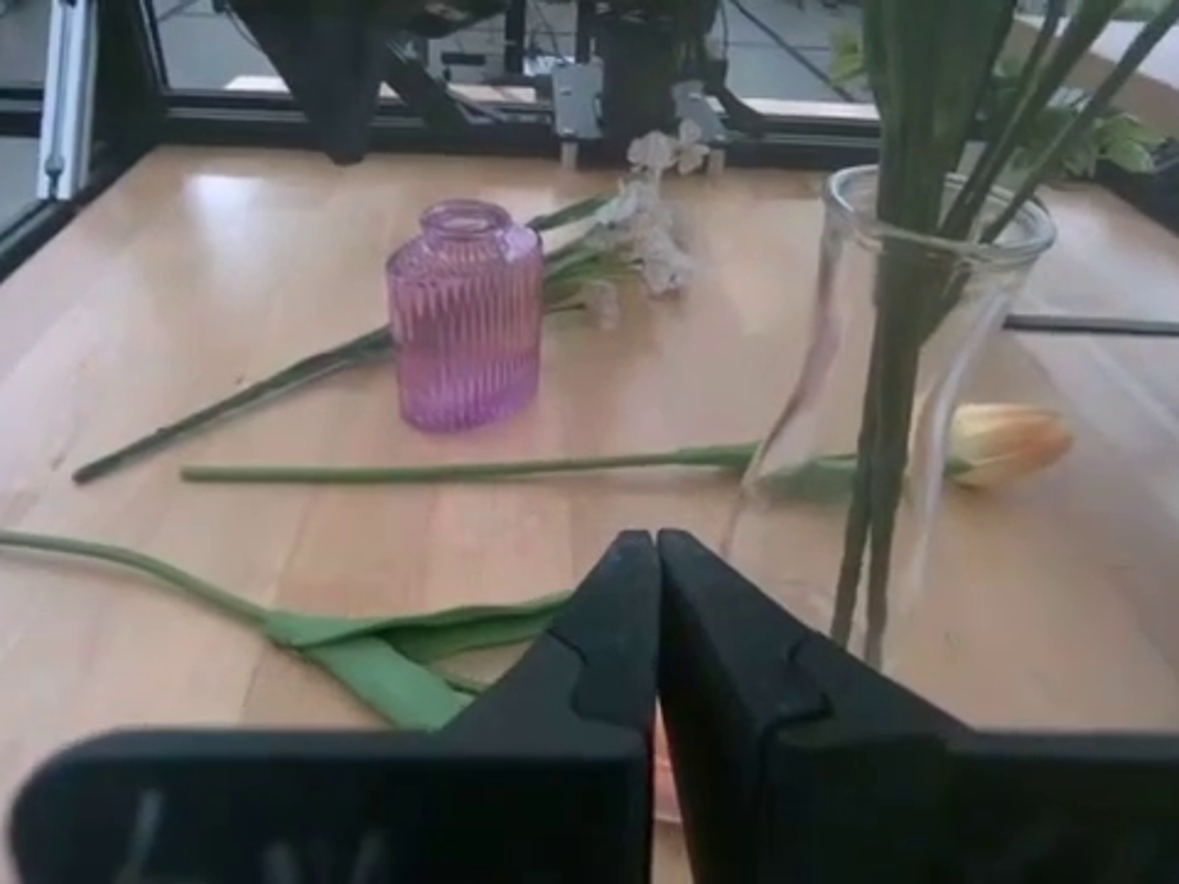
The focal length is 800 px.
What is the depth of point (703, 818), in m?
0.081
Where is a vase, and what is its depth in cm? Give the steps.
Pixel: (465, 273)
Endpoints: (464, 202), (464, 428)
Size in the image = 428 - 202 = 226 px
True size ≈ 8.7 cm
Distance from the camera = focal length × true size / size in the image = 800 × 8.7 / 226 = 30.8 cm
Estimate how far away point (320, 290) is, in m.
0.403
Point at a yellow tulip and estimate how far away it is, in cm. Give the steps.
Pixel: (1010, 440)
Endpoints: (1010, 403), (1010, 480)
Size in the image = 480 - 403 = 77 px
True size ≈ 2.9 cm
Distance from the camera = focal length × true size / size in the image = 800 × 2.9 / 77 = 30.1 cm
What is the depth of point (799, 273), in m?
0.454
